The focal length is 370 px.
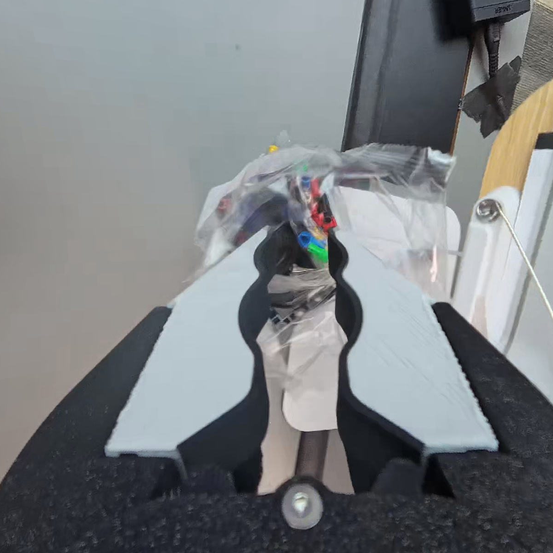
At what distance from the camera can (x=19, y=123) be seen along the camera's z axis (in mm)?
249

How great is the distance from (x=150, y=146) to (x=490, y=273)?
9.30 inches

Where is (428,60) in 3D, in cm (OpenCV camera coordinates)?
(14.0, -19.6, 31.8)

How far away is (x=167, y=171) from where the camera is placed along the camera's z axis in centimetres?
27.8

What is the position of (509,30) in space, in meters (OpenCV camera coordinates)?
(0.228, -0.240, 0.333)

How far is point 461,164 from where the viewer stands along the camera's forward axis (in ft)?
1.144

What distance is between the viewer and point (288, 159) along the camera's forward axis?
0.166 m

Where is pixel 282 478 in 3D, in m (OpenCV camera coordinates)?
(0.009, 0.190, 0.355)

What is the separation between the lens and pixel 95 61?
0.829 feet

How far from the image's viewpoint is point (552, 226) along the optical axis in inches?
6.17

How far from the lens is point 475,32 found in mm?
324

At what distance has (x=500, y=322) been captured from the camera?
171 millimetres

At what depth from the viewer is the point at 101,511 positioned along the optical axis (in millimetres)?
58
